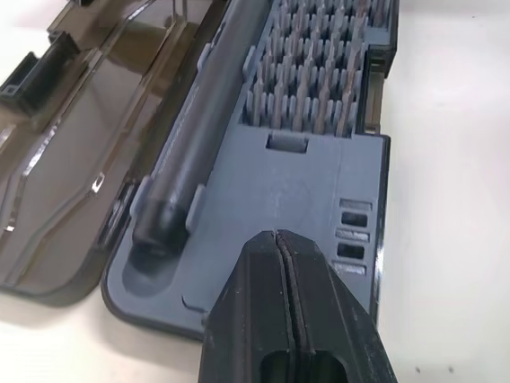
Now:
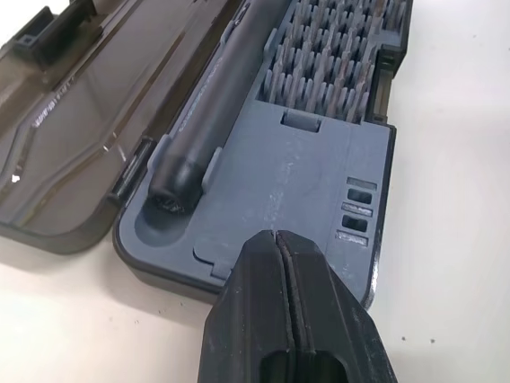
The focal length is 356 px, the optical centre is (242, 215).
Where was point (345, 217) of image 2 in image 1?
[340, 245]
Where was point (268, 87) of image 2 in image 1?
[251, 109]
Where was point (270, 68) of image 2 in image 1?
[251, 89]
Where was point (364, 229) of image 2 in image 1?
[361, 256]
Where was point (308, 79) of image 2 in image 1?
[291, 96]
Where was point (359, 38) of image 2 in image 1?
[343, 42]
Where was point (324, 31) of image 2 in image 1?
[305, 40]
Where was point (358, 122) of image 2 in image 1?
[349, 136]
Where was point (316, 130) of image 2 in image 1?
[304, 151]
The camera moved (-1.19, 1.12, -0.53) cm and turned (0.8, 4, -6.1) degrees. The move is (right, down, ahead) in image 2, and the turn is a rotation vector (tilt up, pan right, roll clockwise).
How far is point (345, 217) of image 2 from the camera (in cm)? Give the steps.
In image 1: (340, 245)
Lens distortion: small
Corrected for the turn = (340, 245) rotated by (-0.8, -4, 6.1) degrees = (310, 258)
Shift in y = 258 − 217 = 41 px
Pixels from centre = 258 − 215 = 43 px
Depth = (focal length × move down − pixels from centre × move ahead) / shift = (356 × 1.12 − 43 × (-0.53)) / 41 = (398.72 − (-22.79)) / 41 = 421.51 / 41 = 10.3 cm
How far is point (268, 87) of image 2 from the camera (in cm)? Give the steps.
In image 1: (251, 109)
Lens distortion: small
Corrected for the turn = (251, 109) rotated by (-0.8, -4, 6.1) degrees = (237, 115)
Shift in x = 237 − 268 = -31 px
Pixels from centre = 237 − 242 = -5 px
Depth = (focal length × move right − pixels from centre × move ahead) / shift = (356 × (-1.19) − (-5) × (-0.53)) / (-31) = (-423.64 − 2.65) / (-31) = -426.29 / (-31) = 13.8 cm
